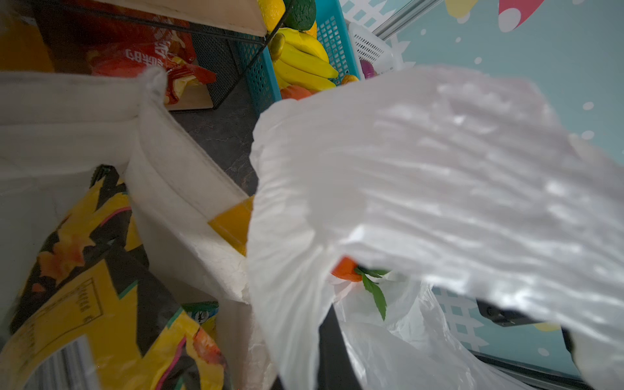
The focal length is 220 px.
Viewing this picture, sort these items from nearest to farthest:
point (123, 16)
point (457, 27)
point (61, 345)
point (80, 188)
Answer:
1. point (61, 345)
2. point (123, 16)
3. point (80, 188)
4. point (457, 27)

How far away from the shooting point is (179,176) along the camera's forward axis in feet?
0.361

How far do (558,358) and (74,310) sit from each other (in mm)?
961

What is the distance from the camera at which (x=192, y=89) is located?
0.322 metres

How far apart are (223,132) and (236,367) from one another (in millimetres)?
297

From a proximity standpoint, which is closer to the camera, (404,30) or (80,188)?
(80,188)

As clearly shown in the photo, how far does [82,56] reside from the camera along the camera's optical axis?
7.49 inches

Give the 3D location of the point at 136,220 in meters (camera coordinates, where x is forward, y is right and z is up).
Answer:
(0.180, -0.148, -0.025)

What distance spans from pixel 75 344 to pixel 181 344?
0.041m

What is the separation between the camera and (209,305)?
21.7 cm

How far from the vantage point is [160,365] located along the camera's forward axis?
0.096m

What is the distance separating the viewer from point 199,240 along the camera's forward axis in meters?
0.144

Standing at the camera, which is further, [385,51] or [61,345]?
[385,51]

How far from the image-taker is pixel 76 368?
0.283 feet

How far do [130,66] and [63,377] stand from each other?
0.188 m

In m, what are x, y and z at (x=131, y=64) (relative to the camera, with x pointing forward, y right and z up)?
(0.173, -0.147, 0.092)

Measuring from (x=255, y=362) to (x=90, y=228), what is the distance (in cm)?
14.6

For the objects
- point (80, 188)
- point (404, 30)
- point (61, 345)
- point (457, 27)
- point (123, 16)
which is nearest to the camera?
point (61, 345)

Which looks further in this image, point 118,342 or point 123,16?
point 123,16

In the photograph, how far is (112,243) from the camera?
140mm

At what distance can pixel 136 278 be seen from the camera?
4.94 inches

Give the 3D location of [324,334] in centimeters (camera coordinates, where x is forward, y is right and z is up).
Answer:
(6.4, 0.2, -4.0)

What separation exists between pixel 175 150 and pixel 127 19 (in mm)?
129
